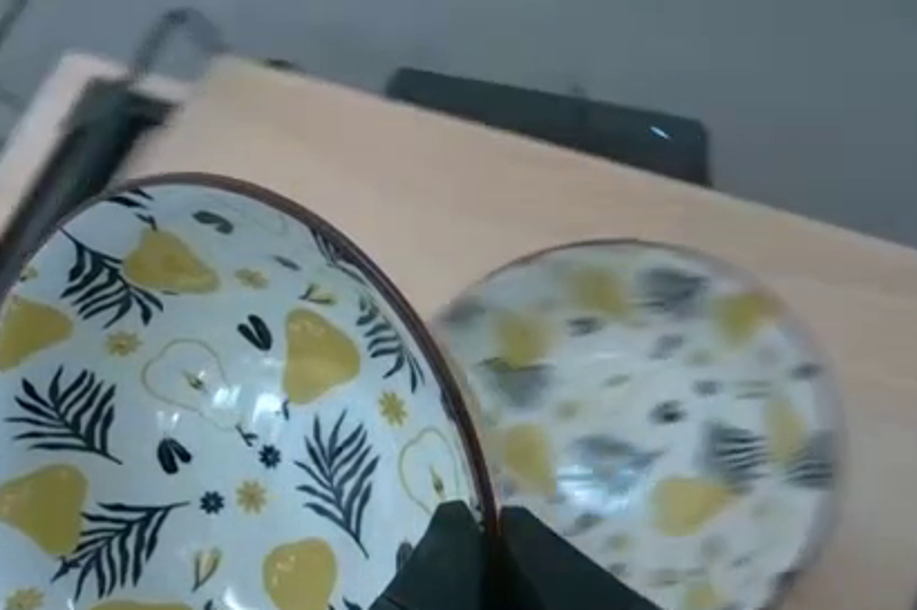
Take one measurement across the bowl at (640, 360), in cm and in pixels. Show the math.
True size ≈ 12.0 cm
Opposite edges: (470, 288), (830, 521)
Apparent size = √((830 − 470)² + (521 − 288)²) = 429 px
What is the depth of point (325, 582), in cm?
14.7
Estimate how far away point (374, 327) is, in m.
0.138
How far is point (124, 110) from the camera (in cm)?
62.6
